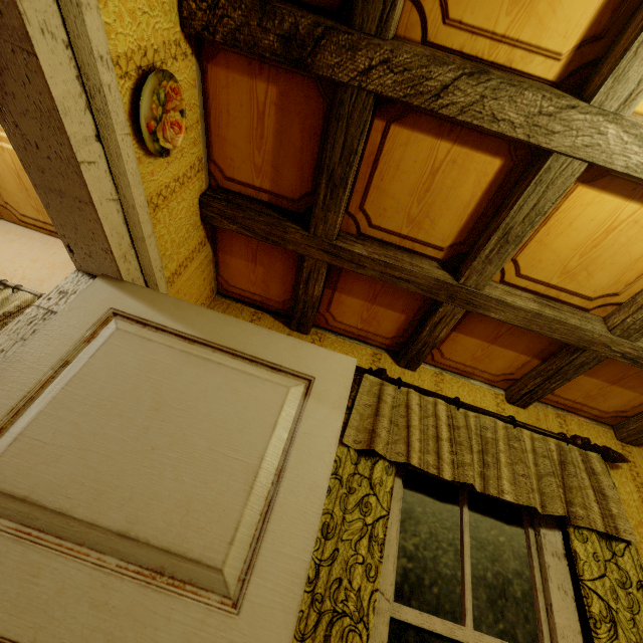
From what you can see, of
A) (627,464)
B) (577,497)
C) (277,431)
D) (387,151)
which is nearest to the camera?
(277,431)

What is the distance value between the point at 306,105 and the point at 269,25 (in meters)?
0.31

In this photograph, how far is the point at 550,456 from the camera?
1.98 meters

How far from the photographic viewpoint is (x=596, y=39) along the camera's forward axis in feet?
3.46

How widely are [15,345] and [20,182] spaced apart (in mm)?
1800

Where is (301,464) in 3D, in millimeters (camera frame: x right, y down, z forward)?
(-62, 454, 1019)

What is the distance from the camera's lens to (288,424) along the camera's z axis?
1107mm

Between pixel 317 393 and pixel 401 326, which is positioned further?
pixel 401 326

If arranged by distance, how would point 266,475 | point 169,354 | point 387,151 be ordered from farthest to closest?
point 387,151
point 169,354
point 266,475

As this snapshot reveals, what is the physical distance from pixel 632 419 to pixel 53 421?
3.36 m

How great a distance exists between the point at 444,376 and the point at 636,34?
194 centimetres

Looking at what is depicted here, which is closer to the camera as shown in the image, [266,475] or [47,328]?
[266,475]

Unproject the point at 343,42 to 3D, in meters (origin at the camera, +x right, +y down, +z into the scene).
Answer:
(0.08, -0.98, 1.13)

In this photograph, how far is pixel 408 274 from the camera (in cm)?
177

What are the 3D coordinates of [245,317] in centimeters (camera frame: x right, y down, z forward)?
(-57, -3, 241)

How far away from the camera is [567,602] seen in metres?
1.66

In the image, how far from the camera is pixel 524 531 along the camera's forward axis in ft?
6.36

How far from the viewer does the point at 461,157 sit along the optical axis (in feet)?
4.60

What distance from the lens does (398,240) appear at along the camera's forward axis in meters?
1.77

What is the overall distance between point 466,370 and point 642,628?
4.89ft

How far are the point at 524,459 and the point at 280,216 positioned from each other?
2036 mm

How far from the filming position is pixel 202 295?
2.25 m
